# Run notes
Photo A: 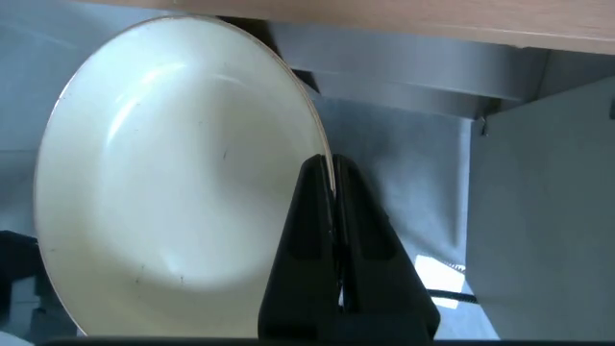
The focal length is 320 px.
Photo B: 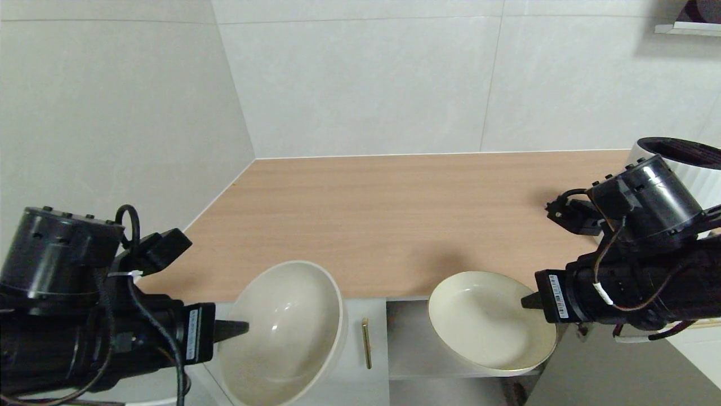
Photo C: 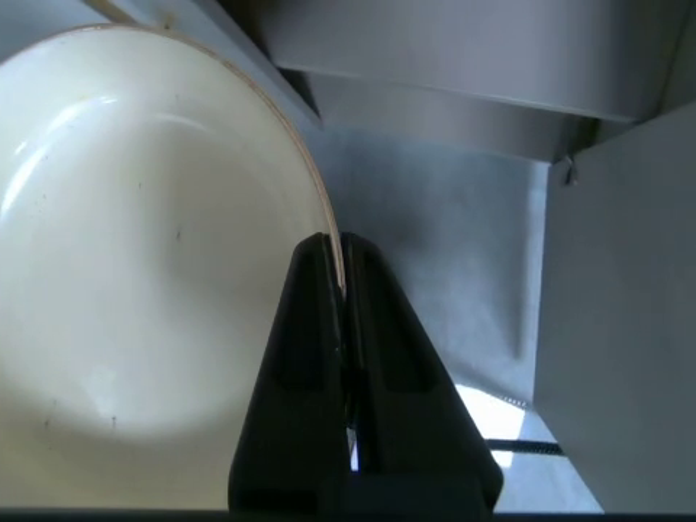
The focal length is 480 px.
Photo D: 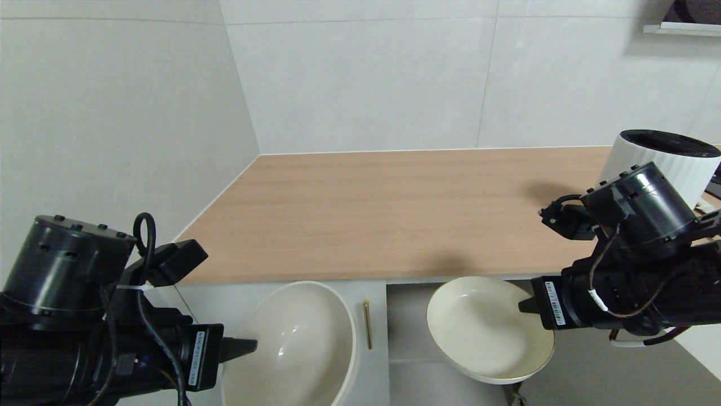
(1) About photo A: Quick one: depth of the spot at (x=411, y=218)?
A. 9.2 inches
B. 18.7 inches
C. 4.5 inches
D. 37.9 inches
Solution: D
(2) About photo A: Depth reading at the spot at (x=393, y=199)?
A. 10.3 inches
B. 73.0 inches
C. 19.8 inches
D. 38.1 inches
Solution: D
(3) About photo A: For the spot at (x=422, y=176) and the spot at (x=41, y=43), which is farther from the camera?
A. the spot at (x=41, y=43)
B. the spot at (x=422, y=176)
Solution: B
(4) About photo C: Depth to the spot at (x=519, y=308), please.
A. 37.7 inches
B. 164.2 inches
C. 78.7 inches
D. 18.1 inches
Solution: A
